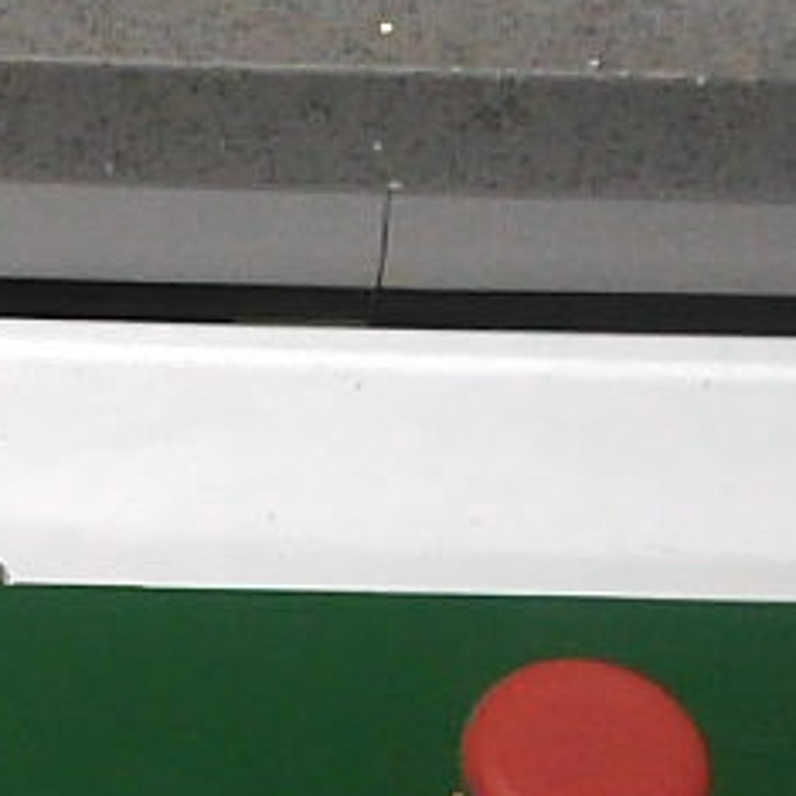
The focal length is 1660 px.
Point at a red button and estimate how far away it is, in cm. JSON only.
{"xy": [583, 753], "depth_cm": 26.9}
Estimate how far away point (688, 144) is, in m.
0.476
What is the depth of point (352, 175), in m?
0.489
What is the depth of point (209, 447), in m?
0.501
